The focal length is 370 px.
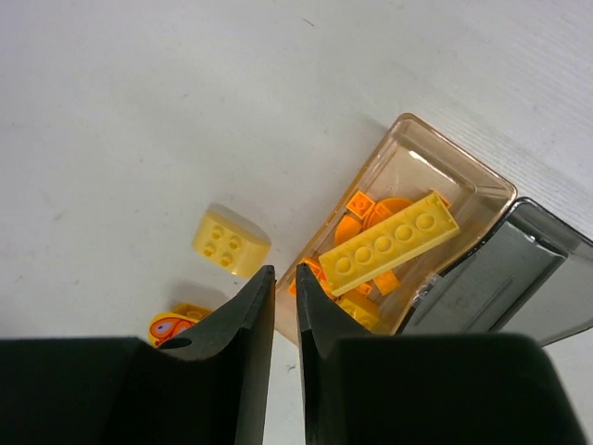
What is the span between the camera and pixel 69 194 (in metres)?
0.339

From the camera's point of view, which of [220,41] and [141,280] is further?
[141,280]

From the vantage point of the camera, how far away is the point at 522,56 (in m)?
0.248

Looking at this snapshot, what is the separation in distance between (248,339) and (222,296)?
0.814 feet

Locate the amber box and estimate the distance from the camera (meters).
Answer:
(482,180), 0.220 meters

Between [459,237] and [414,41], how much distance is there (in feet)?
0.471

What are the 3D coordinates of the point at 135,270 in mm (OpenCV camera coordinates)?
(-150, 41, 336)

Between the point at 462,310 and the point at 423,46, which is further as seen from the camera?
the point at 462,310

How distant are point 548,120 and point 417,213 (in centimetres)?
11.2

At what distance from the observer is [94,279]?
347mm

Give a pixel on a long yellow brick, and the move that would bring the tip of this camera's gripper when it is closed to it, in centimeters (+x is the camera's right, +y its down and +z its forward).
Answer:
(389,243), offset (6.8, -0.7, 10.4)

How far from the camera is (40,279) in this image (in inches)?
14.17

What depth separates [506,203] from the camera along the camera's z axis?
206mm

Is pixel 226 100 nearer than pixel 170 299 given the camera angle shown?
Yes

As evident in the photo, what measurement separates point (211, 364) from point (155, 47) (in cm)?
31.9

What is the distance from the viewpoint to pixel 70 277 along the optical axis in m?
0.352

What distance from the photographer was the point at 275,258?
1.004 feet

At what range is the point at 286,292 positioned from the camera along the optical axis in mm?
309

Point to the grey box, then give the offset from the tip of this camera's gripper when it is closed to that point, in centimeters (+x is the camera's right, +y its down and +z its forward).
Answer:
(500, 278), offset (15.7, 2.1, 12.3)

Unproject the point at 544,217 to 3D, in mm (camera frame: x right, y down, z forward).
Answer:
(138, -4, 203)
